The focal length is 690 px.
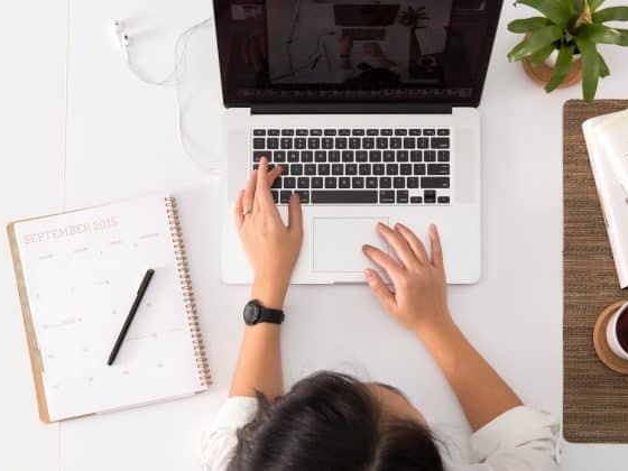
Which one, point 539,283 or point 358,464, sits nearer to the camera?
point 358,464

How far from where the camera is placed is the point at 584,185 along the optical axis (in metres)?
0.91

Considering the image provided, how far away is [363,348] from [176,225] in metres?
0.29

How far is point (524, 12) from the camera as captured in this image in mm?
929

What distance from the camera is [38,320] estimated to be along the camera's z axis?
875 millimetres

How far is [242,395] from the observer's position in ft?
2.78

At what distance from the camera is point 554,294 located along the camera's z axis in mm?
892

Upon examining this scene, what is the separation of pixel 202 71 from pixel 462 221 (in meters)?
0.40

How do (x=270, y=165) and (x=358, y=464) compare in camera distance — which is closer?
(x=358, y=464)

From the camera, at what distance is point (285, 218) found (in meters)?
0.89

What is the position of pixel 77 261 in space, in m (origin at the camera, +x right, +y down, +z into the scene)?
(-0.30, 0.03, 0.88)

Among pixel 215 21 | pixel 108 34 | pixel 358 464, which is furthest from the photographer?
pixel 108 34

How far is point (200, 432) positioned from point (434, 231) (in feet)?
1.28

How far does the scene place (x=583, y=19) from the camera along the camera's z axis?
2.68ft

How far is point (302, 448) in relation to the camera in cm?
66

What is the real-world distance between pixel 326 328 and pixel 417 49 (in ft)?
1.18

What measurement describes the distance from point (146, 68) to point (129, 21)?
69 millimetres

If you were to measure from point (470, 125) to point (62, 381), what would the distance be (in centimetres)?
62

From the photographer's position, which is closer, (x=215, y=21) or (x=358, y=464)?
(x=358, y=464)

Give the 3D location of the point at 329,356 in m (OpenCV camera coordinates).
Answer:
(0.02, 0.15, 0.88)

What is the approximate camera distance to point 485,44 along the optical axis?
32.0 inches

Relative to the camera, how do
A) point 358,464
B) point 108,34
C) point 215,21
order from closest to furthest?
point 358,464, point 215,21, point 108,34

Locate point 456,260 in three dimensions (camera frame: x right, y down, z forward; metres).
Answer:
(0.18, 0.03, 0.89)
